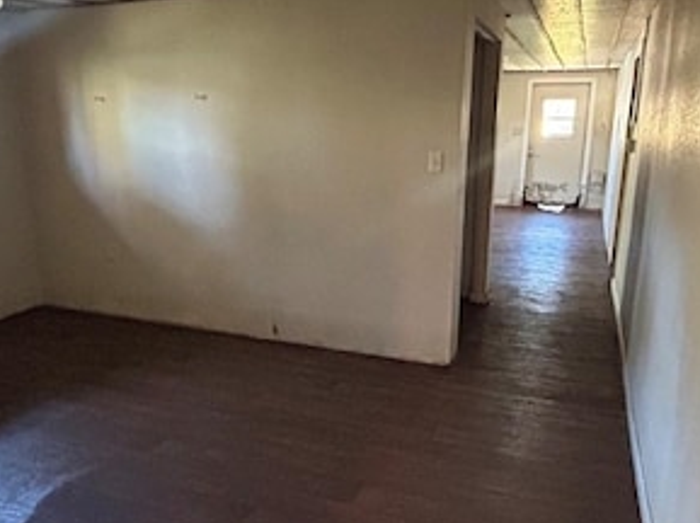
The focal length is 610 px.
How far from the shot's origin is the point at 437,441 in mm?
2735

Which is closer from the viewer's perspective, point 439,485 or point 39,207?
point 439,485

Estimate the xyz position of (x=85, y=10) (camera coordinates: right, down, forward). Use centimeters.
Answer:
(-178, -166, 408)

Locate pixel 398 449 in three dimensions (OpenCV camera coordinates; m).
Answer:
(0.21, 0.84, 2.67)

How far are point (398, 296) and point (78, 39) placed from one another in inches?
110

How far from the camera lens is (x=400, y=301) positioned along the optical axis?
367 cm

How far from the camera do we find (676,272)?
222 centimetres

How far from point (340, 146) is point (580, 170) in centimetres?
654

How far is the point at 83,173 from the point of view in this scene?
4.37 metres

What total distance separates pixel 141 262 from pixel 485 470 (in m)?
2.91

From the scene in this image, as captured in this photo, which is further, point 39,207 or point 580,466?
point 39,207

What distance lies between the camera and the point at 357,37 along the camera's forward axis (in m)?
3.48

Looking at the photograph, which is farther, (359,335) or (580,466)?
(359,335)

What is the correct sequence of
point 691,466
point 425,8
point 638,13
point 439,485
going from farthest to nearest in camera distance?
point 638,13, point 425,8, point 439,485, point 691,466

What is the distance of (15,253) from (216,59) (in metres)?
2.18

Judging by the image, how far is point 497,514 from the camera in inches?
87.6

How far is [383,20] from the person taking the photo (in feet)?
11.2

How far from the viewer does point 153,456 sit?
2.57m

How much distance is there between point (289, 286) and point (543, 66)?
19.2ft

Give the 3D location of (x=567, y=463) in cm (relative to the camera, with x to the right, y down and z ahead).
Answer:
(92, 86, 258)

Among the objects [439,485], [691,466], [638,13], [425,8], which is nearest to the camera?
[691,466]

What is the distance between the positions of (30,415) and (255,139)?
2028mm

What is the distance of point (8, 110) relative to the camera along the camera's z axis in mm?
4359
